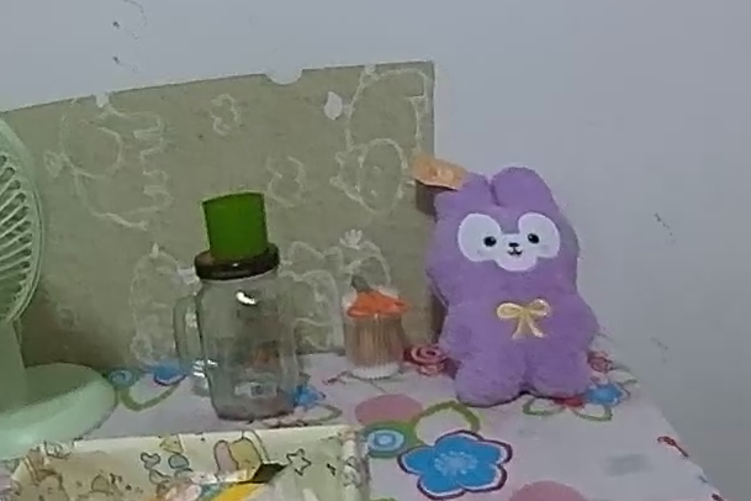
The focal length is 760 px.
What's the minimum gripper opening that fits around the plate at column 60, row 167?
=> not in this picture
What would you say the width of the purple plush rabbit at column 514, row 283 is?
=> about 12.4 cm
